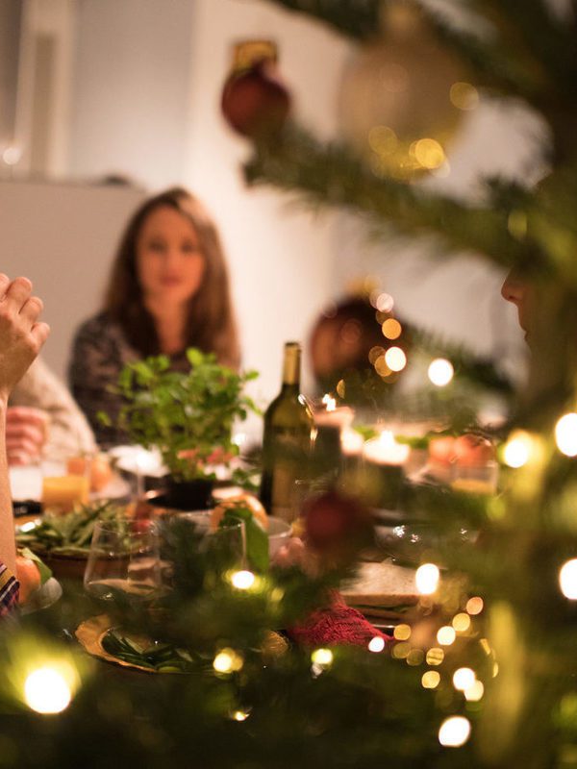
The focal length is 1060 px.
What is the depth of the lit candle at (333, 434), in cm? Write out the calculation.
Edge pixels: (336, 398), (319, 463)
Physical size ≈ 11.7 cm
Size in the image = √((336 - 319)² + (463 - 398)²) = 67 px
Depth = focal length × physical size / size in the image = 1060 × 11.7 / 67 = 185.1 cm
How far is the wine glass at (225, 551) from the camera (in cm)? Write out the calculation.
Edge pixels: (224, 523), (224, 575)
Physical size ≈ 2.8 cm
Size in the image = 575 - 523 = 52 px
Depth = focal length × physical size / size in the image = 1060 × 2.8 / 52 = 57.1 cm
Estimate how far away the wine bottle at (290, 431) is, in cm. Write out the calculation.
Edge pixels: (297, 342), (283, 519)
Physical size ≈ 30.9 cm
Size in the image = √((297 - 283)² + (519 - 342)²) = 178 px
Depth = focal length × physical size / size in the image = 1060 × 30.9 / 178 = 184.0 cm
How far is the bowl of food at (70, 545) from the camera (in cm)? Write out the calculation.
Edge pixels: (112, 501), (56, 577)
Physical size ≈ 13.2 cm
Size in the image = √((112 - 56)² + (577 - 501)²) = 94 px
Depth = focal length × physical size / size in the image = 1060 × 13.2 / 94 = 148.9 cm
